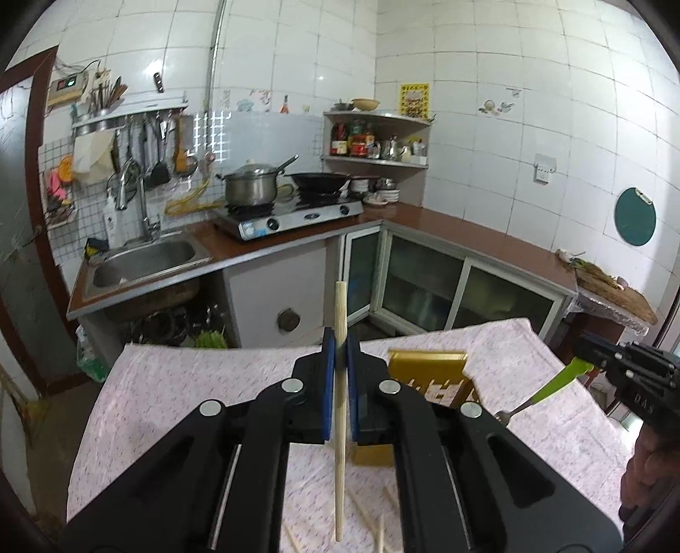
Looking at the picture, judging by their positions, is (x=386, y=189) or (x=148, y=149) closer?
(x=148, y=149)

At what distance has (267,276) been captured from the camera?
109.6cm

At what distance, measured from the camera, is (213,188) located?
1260mm

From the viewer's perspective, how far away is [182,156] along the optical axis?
100.0cm

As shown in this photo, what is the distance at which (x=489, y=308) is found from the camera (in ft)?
3.81

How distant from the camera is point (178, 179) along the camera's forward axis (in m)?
1.07

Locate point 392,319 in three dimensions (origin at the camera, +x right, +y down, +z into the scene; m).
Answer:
(0.330, 0.303, 1.616)

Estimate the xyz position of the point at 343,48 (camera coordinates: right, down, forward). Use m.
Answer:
(0.026, -1.642, 1.419)

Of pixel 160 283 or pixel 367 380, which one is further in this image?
pixel 160 283

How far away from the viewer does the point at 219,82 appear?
1014 millimetres

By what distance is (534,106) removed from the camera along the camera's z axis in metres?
1.02

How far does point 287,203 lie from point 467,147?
48.40 inches

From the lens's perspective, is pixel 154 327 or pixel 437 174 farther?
pixel 437 174

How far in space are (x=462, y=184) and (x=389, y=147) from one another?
55.4cm

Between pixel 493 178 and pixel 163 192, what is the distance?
1896 mm

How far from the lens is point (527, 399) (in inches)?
15.20

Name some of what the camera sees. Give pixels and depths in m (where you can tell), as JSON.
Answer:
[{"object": "fork", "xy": [548, 389]}, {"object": "tabletop", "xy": [179, 383], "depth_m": 0.389}, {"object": "wooden chopstick", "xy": [339, 426]}]

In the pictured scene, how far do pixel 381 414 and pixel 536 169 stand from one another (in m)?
1.75
